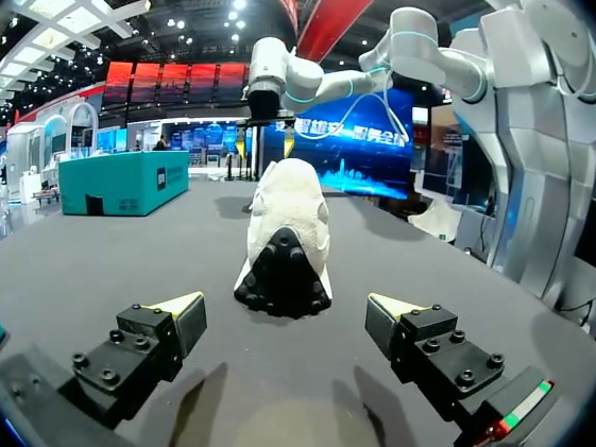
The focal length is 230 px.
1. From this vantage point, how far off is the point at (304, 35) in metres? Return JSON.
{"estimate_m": 3.932}
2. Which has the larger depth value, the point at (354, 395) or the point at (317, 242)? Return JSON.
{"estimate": "point at (317, 242)"}
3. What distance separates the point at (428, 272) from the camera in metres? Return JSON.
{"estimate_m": 0.265}
